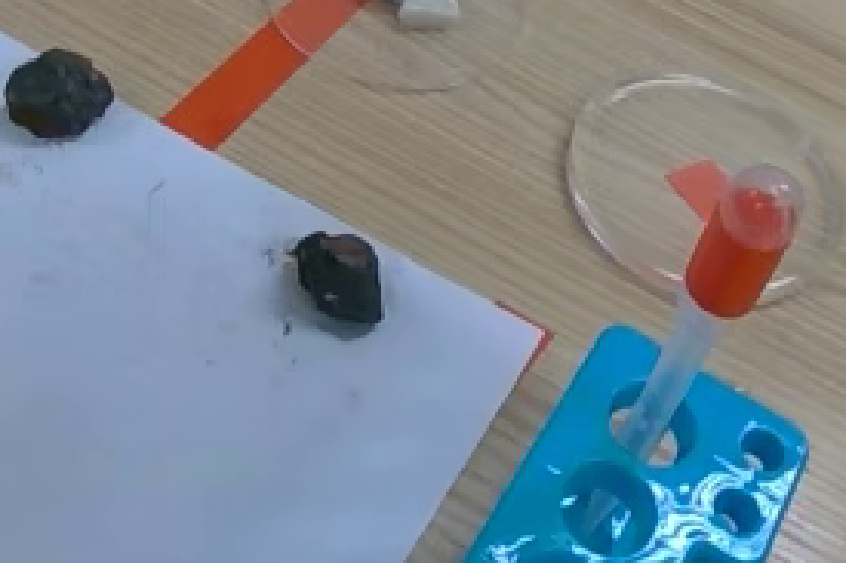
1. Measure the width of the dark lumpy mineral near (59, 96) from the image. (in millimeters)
26 millimeters
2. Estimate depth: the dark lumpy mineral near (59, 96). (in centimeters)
34.2 centimeters
